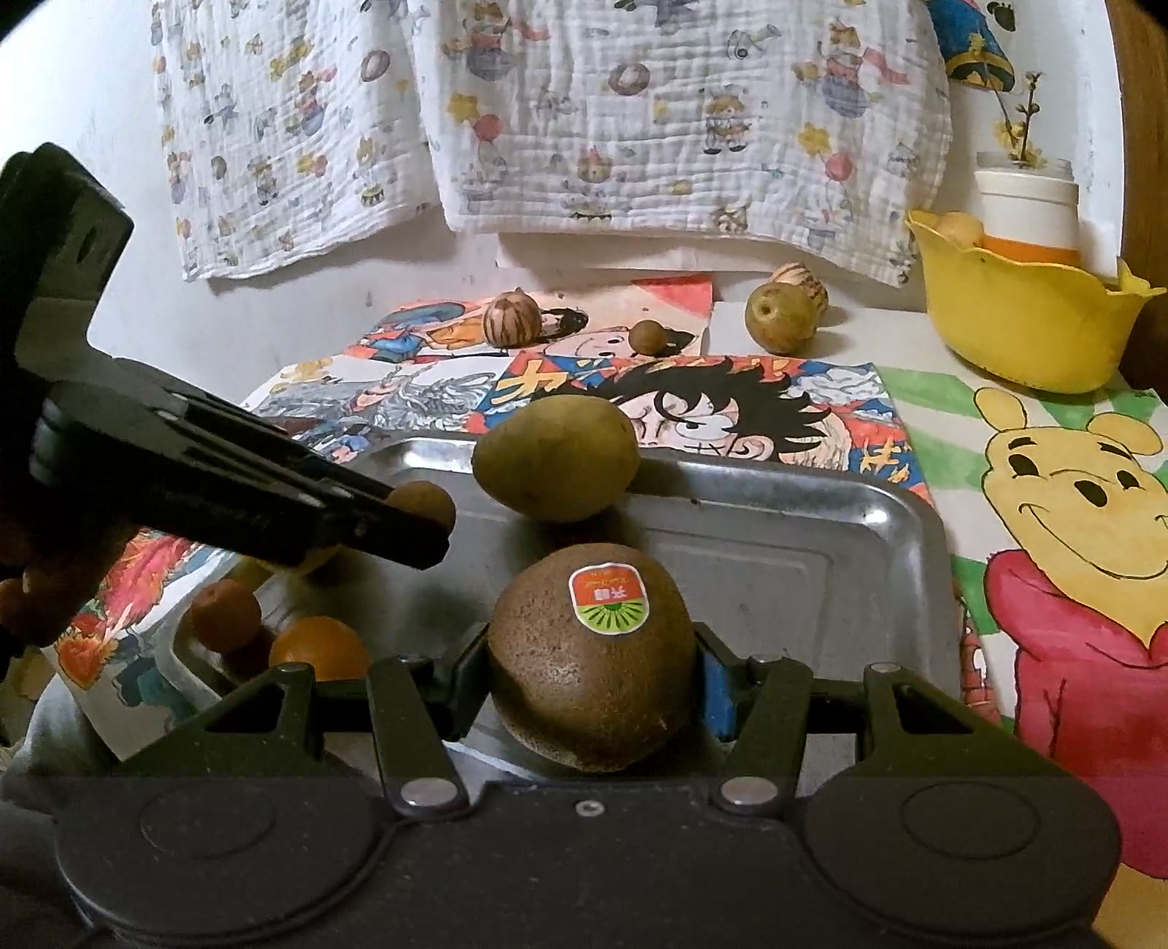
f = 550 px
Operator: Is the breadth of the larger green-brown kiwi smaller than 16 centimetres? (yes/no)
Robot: Yes.
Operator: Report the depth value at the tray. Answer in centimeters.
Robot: It's 20.3 centimetres away.
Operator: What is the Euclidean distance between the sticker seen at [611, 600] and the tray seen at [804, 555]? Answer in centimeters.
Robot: About 11.6 centimetres, straight-line.
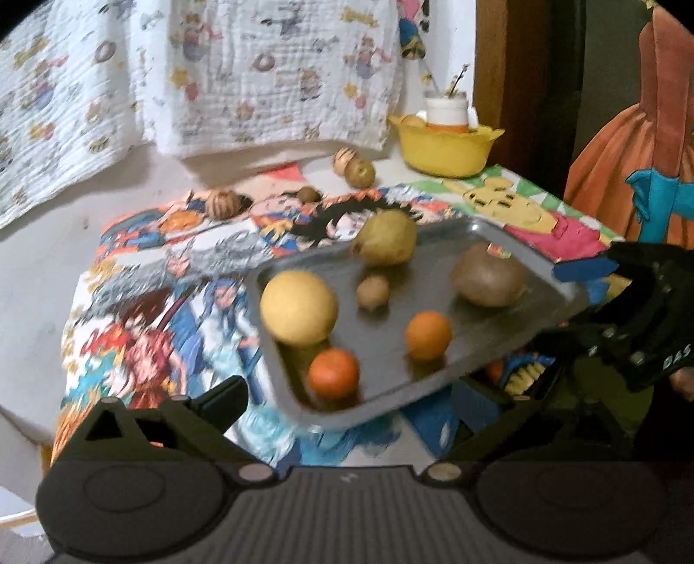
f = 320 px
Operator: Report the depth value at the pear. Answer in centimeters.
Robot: It's 29.7 centimetres away.
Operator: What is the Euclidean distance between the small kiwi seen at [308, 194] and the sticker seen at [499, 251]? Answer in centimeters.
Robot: About 30.3 centimetres, straight-line.
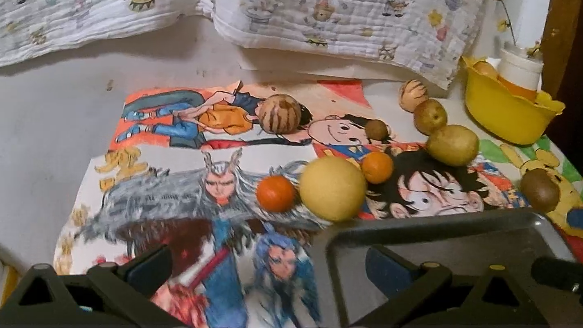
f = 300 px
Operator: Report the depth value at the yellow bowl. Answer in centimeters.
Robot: It's 36.5 centimetres away.
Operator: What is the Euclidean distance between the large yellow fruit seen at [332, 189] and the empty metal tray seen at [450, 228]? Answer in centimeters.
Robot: About 12.9 centimetres, straight-line.
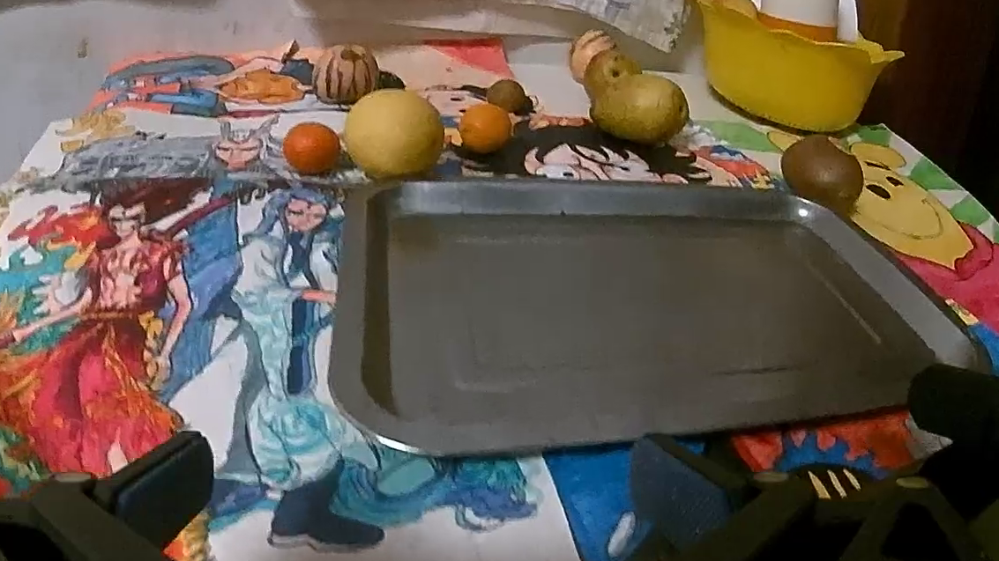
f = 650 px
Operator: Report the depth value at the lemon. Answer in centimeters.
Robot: It's 35.8 centimetres away.
